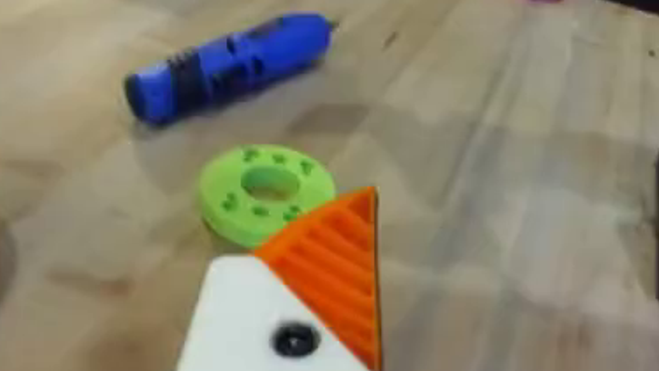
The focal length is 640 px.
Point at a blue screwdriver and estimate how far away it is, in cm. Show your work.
Location: (227, 62)
Endpoints: (220, 38), (243, 95)
Span in the image = √((243 − 220)² + (95 − 38)²) = 61 px
True span ≈ 4.9 cm
Depth = focal length × true span ÷ span in the image = 640 × 4.9 ÷ 61 = 51.4 cm
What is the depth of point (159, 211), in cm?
40.9
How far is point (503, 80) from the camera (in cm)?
65.0
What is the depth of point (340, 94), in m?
0.568
